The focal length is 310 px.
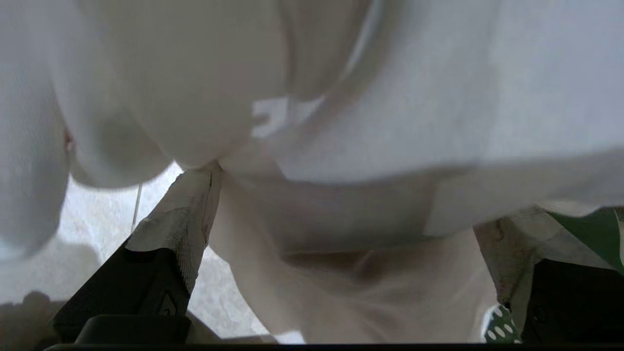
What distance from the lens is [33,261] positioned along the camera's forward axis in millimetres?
394

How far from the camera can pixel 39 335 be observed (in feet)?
1.35

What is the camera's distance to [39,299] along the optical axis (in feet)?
1.32

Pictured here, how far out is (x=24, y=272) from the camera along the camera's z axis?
39.3 cm

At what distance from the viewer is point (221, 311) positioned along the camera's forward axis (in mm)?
495

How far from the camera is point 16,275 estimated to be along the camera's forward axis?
390mm

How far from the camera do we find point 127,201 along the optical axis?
1.373 ft

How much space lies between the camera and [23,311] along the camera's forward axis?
0.40m
